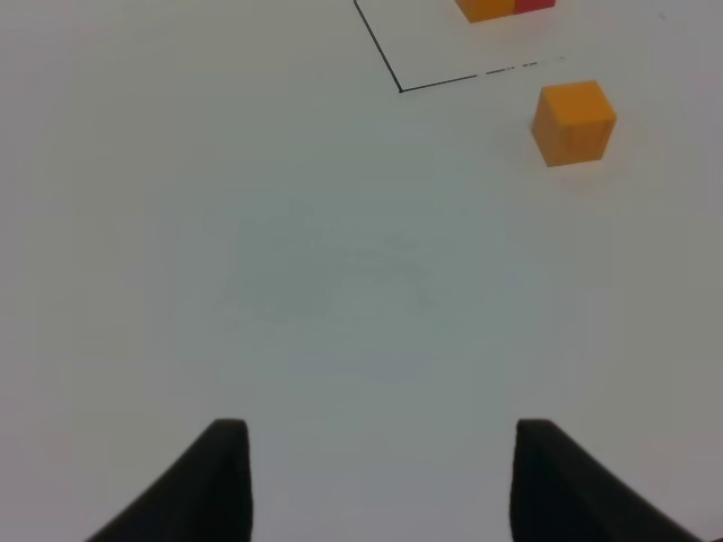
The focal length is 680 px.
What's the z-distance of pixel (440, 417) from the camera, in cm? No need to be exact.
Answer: Around 35 centimetres
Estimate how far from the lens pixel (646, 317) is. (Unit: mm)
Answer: Around 383 millimetres
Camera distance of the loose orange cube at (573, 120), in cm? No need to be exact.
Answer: Around 44 centimetres
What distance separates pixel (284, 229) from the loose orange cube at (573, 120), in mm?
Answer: Around 195 millimetres
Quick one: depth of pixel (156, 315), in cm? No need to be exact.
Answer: Around 39 centimetres
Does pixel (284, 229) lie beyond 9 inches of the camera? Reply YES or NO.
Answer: YES
